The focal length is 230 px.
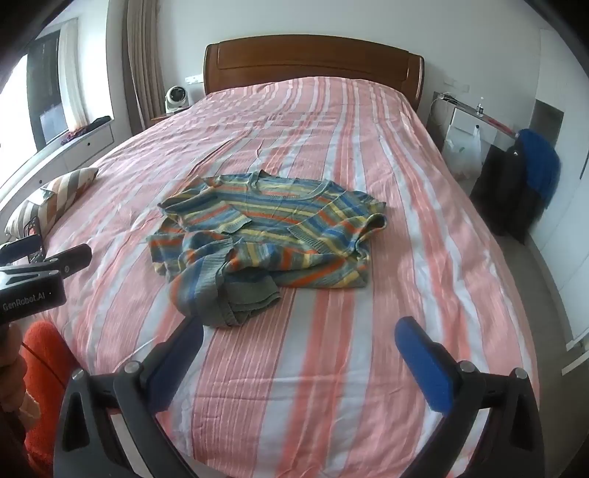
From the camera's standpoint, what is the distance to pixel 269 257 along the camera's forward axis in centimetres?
28.8

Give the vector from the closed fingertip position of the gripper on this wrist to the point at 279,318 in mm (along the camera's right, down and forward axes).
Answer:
(-24, 46, 138)

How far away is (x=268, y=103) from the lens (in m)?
1.206

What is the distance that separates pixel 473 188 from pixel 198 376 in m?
2.025

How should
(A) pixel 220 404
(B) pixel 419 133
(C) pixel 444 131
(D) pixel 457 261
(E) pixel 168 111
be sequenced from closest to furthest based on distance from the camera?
(A) pixel 220 404 → (D) pixel 457 261 → (B) pixel 419 133 → (C) pixel 444 131 → (E) pixel 168 111

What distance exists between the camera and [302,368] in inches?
9.00

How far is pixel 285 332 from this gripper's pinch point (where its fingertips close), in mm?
141

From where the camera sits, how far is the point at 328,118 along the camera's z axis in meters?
0.999

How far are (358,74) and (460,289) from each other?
5.621 ft

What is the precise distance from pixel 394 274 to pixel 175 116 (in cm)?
146.9

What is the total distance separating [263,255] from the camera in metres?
0.287

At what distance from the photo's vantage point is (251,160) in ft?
1.905

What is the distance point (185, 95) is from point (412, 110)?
201.1cm

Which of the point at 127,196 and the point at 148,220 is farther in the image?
the point at 127,196

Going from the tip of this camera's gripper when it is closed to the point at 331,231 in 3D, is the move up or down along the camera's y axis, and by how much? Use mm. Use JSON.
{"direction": "up", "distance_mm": 69}

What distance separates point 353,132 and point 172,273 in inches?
34.07

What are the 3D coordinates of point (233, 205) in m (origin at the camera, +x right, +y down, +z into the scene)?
(-0.126, -0.090, 0.426)

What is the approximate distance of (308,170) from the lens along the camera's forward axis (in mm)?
552

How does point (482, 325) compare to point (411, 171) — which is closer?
point (482, 325)

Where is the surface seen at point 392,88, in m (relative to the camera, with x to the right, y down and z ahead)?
(0.724, -1.247, 1.290)

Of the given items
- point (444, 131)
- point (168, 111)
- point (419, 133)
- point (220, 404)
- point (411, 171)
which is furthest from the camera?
point (168, 111)

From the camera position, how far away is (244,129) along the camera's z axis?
0.794m

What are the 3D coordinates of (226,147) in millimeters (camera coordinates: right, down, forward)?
(-227, -332, 648)

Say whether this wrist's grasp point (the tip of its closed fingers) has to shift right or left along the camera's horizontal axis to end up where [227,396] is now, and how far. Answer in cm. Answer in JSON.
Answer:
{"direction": "left", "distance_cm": 7.7}

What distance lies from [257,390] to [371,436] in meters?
0.139

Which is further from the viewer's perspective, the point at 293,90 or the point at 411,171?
the point at 293,90

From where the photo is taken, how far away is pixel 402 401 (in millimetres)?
201
